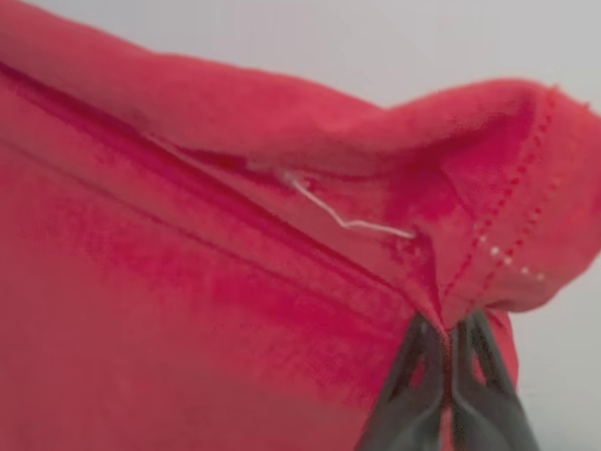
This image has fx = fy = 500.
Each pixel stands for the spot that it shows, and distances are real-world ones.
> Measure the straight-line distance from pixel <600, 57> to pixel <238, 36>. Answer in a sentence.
The Euclidean distance from pixel <600, 57> to pixel <238, 36> measures 9.1 inches.
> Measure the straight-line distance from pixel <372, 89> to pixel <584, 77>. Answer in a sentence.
The Euclidean distance from pixel <372, 89> to pixel <584, 77> measures 5.4 inches.
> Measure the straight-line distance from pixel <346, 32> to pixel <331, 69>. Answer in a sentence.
The Euclidean distance from pixel <346, 32> to pixel <331, 69> measures 1.1 inches.
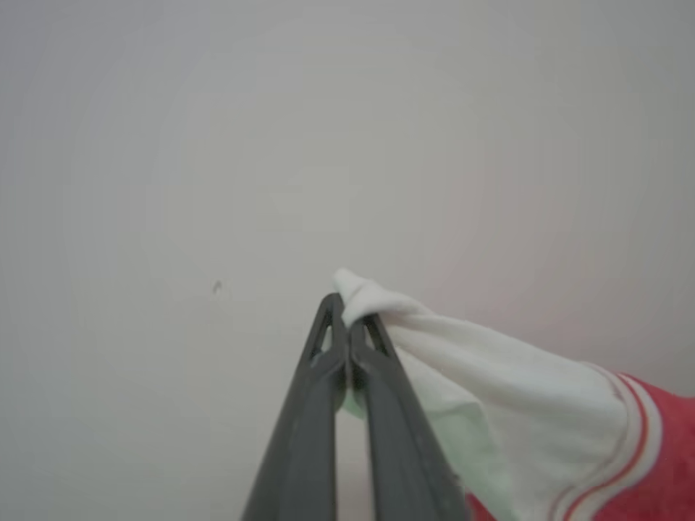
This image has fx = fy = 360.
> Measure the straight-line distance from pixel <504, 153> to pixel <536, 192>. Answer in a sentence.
The Euclidean distance from pixel <504, 153> to pixel <536, 192> measures 1.9 inches.
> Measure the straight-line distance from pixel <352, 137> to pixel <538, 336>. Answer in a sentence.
The Euclidean distance from pixel <352, 137> to pixel <538, 336> measures 8.8 inches.
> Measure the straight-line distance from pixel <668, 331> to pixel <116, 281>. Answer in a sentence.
The Euclidean distance from pixel <668, 331> to pixel <116, 281> measures 18.4 inches.
